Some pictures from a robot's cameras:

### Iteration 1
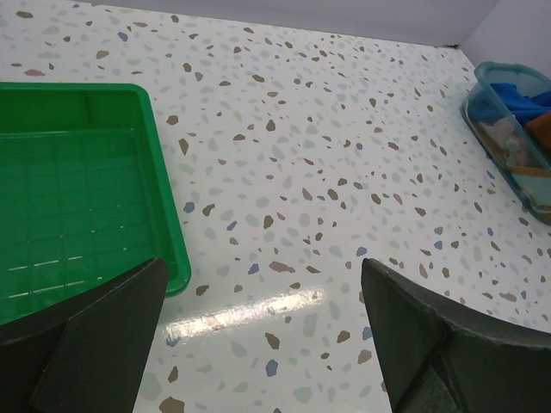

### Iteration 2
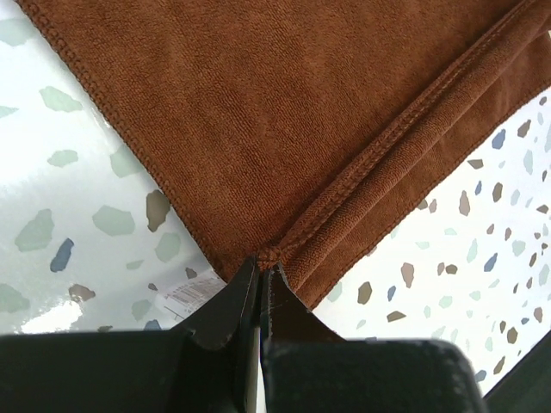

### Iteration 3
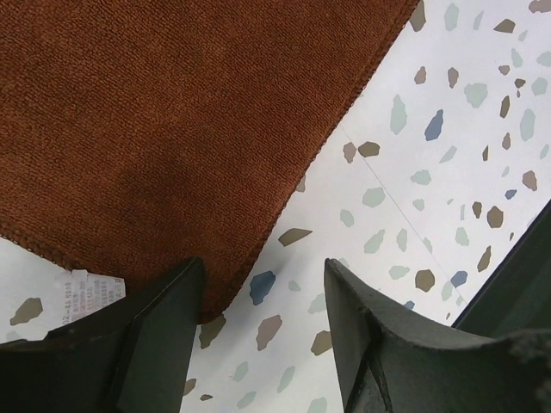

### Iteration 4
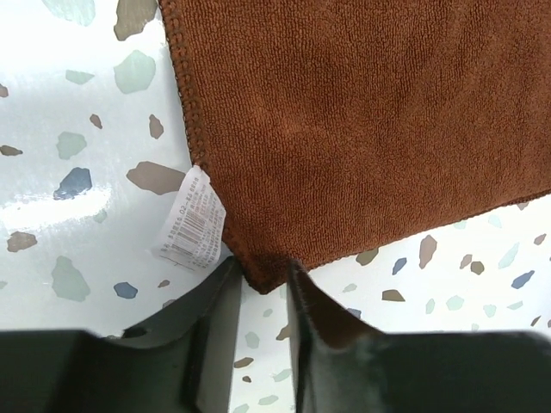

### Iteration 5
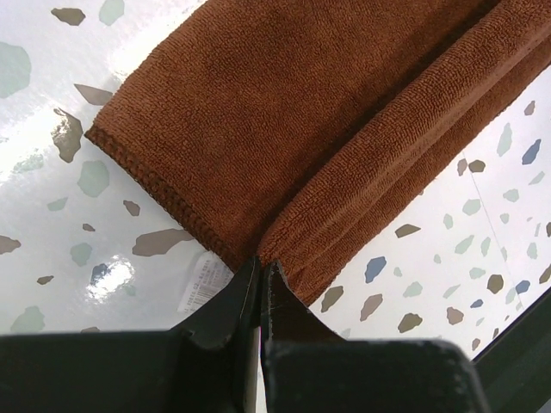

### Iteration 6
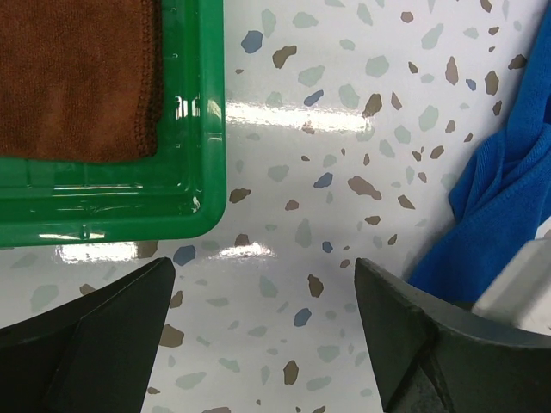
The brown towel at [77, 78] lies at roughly 17.3cm from the camera.
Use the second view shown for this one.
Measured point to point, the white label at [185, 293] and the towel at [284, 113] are 11.0cm apart.
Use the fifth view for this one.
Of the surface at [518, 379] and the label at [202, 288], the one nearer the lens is the label at [202, 288].
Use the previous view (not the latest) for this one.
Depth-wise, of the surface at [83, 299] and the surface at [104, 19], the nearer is the surface at [104, 19].
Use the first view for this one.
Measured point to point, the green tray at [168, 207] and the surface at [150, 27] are 36.8cm apart.
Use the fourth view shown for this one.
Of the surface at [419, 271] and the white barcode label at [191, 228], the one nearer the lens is the white barcode label at [191, 228].
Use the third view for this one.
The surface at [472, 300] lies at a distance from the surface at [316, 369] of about 12.9cm.
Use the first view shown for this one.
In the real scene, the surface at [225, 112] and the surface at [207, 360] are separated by 33.0cm, point to point.
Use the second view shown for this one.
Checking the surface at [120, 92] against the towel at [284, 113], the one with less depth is the surface at [120, 92].
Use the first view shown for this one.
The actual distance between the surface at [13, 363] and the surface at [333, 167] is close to 46.4cm.
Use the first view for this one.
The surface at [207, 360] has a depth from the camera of 31.6cm.
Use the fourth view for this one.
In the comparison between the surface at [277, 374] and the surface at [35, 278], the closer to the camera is the surface at [35, 278].
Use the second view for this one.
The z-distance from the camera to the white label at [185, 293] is 17.8cm.
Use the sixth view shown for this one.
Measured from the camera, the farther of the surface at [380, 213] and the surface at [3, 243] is the surface at [380, 213].
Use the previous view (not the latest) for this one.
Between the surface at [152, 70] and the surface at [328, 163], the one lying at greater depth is the surface at [328, 163].
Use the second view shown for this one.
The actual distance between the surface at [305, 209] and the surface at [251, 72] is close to 7.9cm.
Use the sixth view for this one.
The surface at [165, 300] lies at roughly 13.7cm from the camera.
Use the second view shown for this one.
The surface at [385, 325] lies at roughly 24.3cm from the camera.
